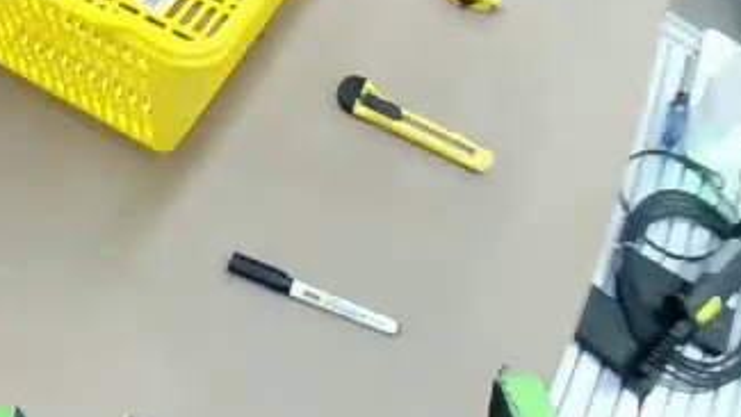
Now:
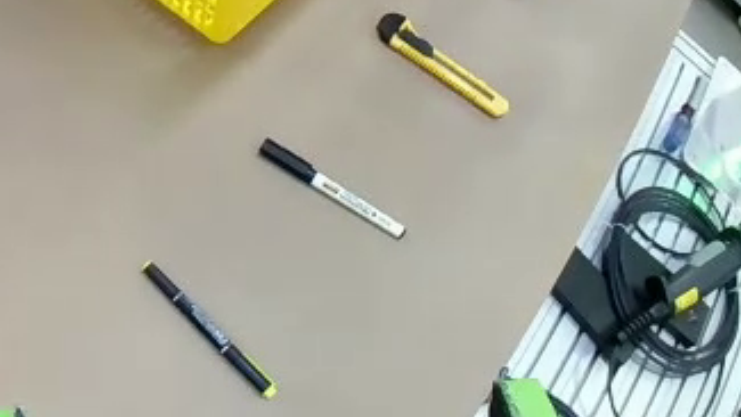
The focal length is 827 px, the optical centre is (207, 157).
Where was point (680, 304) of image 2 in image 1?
[703, 316]
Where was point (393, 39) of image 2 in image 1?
[356, 107]
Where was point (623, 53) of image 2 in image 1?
[607, 64]
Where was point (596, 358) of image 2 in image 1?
[621, 393]
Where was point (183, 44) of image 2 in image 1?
[128, 157]
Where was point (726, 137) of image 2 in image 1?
[726, 120]
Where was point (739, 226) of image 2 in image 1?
out of view
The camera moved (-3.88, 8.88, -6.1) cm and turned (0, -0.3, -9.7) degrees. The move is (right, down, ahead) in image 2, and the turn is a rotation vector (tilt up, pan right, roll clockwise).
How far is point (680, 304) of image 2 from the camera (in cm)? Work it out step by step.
Same point in image 1: (703, 316)
Lens distortion: too large to triangulate
Depth ≈ 79.7 cm
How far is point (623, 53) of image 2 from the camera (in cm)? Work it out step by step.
Same point in image 1: (607, 64)
Lens distortion: too large to triangulate
Depth ≈ 81.7 cm
